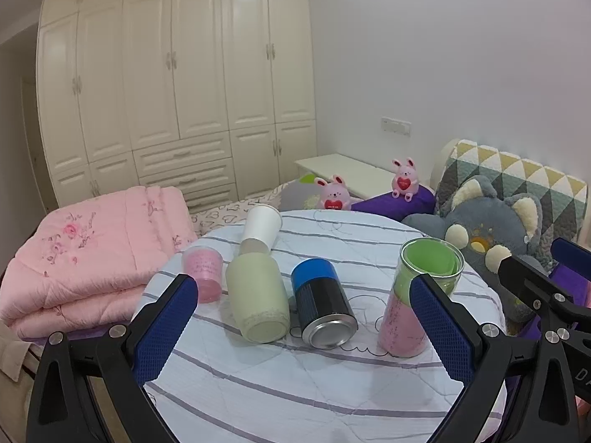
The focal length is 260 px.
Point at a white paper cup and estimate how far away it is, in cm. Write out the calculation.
Pixel: (264, 220)
Edge pixels: (244, 227), (277, 235)
Apparent size = sqrt((277 - 244)^2 + (235 - 227)^2) = 34 px
Actual size ≈ 6.1 cm
Depth = focal length * actual size / apparent size = 260 * 6.1 / 34 = 46.6 cm
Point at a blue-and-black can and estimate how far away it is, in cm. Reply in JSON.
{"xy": [327, 320], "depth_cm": 25.3}
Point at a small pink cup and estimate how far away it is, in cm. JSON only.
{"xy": [202, 263], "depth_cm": 35.1}
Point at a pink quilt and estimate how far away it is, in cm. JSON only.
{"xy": [91, 258], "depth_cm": 68.0}
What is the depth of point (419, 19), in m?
1.04
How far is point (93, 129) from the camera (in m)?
1.39
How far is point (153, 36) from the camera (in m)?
1.37
